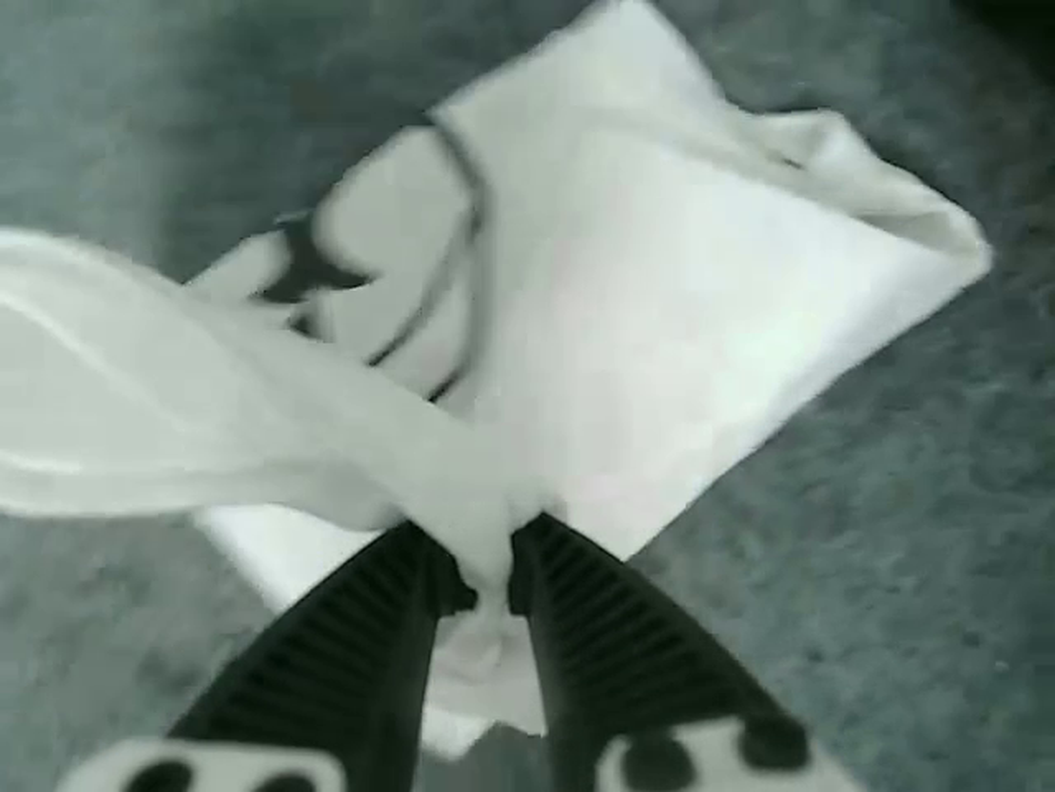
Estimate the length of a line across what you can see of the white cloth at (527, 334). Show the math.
Actual size ≈ 13.2 cm
Edge pixels: (404, 133), (651, 537)
Apparent size = √((651 - 404)² + (537 - 133)²) = 474 px
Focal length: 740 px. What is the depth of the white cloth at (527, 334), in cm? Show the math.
Depth = focal length · actual size / apparent size = 740 · 13.2 / 474 = 20.6 cm
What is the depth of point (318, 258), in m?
0.207
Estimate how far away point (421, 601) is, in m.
0.103
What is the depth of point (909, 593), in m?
0.215
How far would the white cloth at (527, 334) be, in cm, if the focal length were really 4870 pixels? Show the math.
Depth = focal length · actual size / apparent size = 4870 · 13.2 / 474 = 135.6 cm
